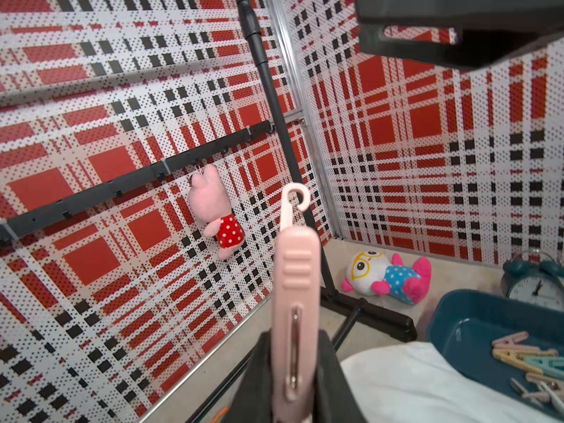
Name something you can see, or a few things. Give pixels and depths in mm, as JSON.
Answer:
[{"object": "pink clothespin", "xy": [295, 311], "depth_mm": 67}]

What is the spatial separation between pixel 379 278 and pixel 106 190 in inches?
23.73

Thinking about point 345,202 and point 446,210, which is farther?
point 345,202

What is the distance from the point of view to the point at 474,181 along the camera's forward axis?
1.832ft

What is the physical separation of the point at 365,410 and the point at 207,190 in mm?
456

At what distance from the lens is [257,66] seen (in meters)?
0.433

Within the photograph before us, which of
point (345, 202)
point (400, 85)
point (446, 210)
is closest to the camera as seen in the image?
point (400, 85)

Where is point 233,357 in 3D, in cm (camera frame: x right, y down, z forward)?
(-12.0, 34.0, 59.8)

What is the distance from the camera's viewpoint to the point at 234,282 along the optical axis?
727mm

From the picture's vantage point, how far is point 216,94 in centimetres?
62.8

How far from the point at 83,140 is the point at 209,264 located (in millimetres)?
379

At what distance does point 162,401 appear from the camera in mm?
587

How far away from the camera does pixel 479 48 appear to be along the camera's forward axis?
0.453 feet

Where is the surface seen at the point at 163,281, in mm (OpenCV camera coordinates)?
(-289, 160, 595)

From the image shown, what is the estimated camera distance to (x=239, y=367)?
53.1 cm

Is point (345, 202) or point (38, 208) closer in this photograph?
point (38, 208)

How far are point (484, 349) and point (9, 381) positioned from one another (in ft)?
2.748

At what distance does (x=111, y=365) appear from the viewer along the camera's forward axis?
541 mm
